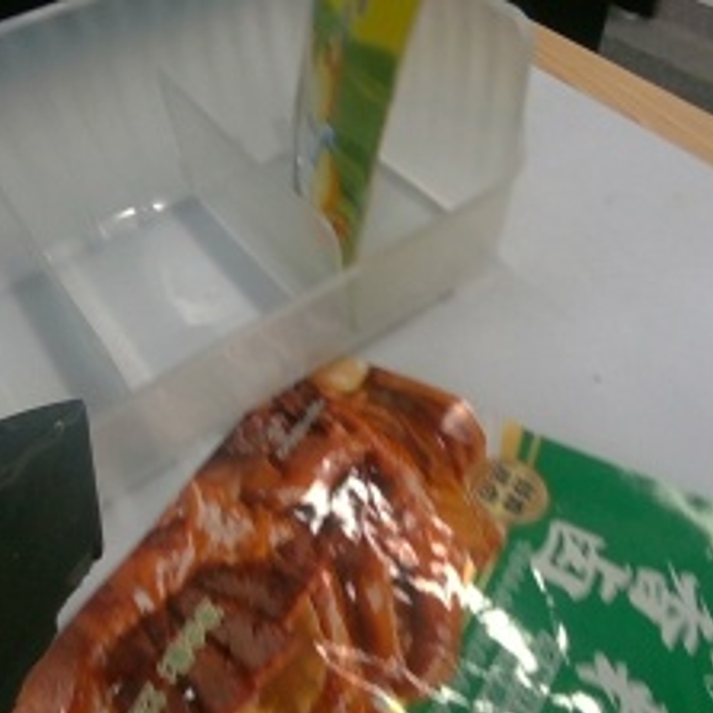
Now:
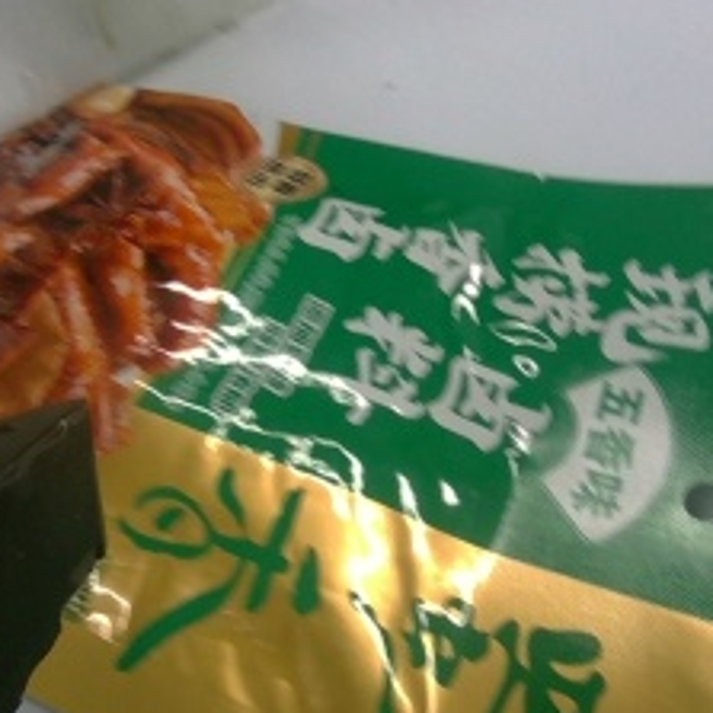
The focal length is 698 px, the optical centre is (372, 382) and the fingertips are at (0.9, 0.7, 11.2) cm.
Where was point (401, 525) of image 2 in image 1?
out of view
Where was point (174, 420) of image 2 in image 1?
out of view
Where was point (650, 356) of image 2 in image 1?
out of view
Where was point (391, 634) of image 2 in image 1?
out of view
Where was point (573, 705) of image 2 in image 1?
out of view
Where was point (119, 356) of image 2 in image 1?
[376, 677]
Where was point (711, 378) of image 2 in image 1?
out of view
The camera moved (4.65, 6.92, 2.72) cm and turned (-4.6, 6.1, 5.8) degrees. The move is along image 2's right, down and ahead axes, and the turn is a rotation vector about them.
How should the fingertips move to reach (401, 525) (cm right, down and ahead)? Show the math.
Match in image 1: out of view, so can't triangulate
Depth by eye ≈ 14.1 cm
Right of the camera = (x - centre x) · depth / focal length = (401 - 372) · 14.1 / 698 = 0.6 cm
Down from the camera = (y - centre y) · depth / focal length = (525 - 382) · 14.1 / 698 = 2.9 cm
From the fingertips = (right, down, depth) - fingertips = (0.6, 2.9, 14.1) - (0.9, 0.7, 11.2) = (-0.3, 2.2, 2.9) cm
Is that point where the fingertips would close? no
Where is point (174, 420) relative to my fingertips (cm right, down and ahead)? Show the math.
Match in image 1: out of view, so can't triangulate
Depth by eye ≈ 15.2 cm
Right of the camera = (x - centre x) · depth / focal length = (174 - 372) · 15.2 / 698 = -4.3 cm
Down from the camera = (y - centre y) · depth / focal length = (420 - 382) · 15.2 / 698 = 0.8 cm
From the fingertips = (right, down, depth) - fingertips = (-4.3, 0.8, 15.2) - (0.9, 0.7, 11.2) = (-5.2, 0.1, 4.0) cm
Is that point where the fingertips would close? no
